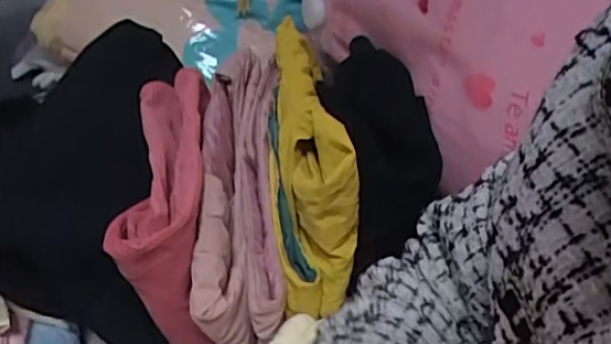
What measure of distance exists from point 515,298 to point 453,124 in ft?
1.016

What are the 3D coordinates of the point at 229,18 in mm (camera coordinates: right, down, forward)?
(-93, -190, 824)

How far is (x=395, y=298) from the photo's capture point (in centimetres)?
39.9

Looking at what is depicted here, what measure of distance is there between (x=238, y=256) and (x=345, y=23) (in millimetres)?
254

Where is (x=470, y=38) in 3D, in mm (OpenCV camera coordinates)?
(129, -105, 522)

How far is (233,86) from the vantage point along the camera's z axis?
2.080ft

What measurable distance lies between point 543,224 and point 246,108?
16.89 inches

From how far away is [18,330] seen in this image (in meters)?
0.543

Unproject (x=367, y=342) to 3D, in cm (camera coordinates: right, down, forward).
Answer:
(3.2, 8.8, 34.7)

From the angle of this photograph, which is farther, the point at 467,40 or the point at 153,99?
the point at 153,99

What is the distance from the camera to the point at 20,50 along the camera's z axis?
988mm

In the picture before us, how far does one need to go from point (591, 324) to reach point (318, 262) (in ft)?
1.046

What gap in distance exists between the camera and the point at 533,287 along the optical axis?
0.242 m

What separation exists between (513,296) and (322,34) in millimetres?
498

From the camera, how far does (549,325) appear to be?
22.9cm

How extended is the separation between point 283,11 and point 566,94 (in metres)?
0.597

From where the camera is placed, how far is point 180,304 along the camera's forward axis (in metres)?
0.520

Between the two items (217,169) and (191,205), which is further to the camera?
(217,169)

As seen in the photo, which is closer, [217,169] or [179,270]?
[179,270]

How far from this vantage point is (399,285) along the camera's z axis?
0.406m

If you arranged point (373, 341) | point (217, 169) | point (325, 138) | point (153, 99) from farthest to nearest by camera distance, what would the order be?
point (153, 99), point (217, 169), point (325, 138), point (373, 341)

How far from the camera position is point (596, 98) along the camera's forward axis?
24.3cm

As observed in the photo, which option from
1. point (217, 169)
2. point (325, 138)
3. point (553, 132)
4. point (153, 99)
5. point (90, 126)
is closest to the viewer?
point (553, 132)
